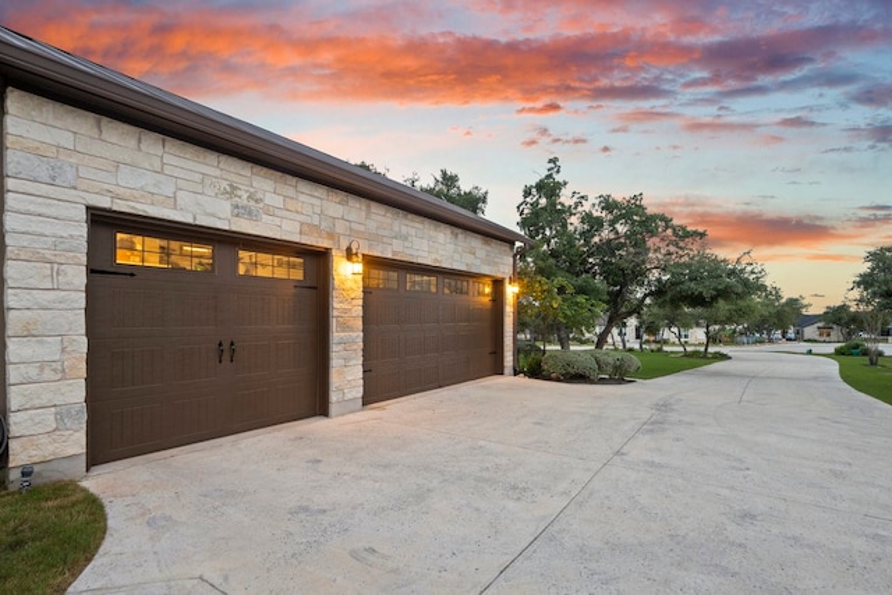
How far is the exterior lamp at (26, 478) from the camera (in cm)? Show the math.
Edge pixels: (26, 464), (23, 492)
Physical span ≈ 22.3 cm
Span in pixels = sqrt((26 - 23)^2 + (492 - 464)^2) = 28 px
Focal length ≈ 400 px
Distance = focal length * physical span / span in pixels = 400 * 22.3 / 28 = 318.6 cm
